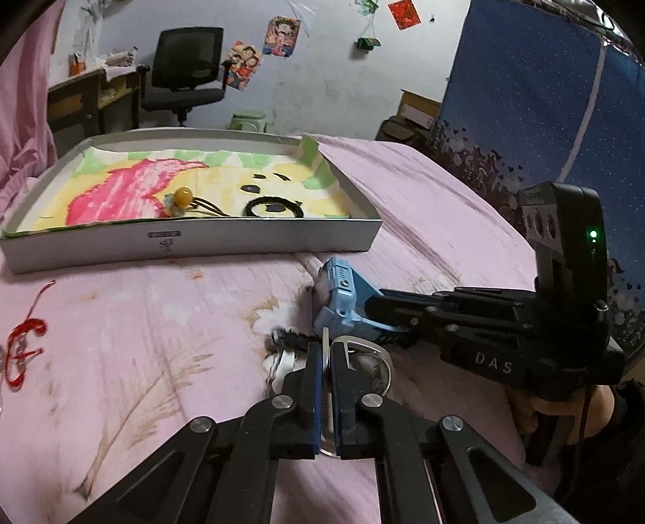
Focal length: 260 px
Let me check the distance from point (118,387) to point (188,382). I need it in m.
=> 0.037 metres
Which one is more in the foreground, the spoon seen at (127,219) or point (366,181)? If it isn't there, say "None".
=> None
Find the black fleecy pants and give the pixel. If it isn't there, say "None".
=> None
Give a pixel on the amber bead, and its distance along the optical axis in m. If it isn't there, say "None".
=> (183,198), 0.193 metres
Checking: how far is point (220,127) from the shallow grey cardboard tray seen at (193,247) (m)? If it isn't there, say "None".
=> 2.059 metres
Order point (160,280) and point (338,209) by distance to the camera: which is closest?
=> point (160,280)
